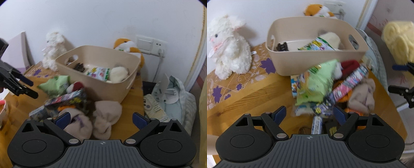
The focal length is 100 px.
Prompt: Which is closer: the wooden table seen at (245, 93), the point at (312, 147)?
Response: point at (312, 147)

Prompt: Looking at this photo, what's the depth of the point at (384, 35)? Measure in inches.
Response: 14.8

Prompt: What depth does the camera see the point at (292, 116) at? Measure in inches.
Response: 9.7

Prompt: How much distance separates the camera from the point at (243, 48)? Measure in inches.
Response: 10.2

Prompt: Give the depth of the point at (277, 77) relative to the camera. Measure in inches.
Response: 11.8

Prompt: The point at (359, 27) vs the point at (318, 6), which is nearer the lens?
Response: point at (318, 6)

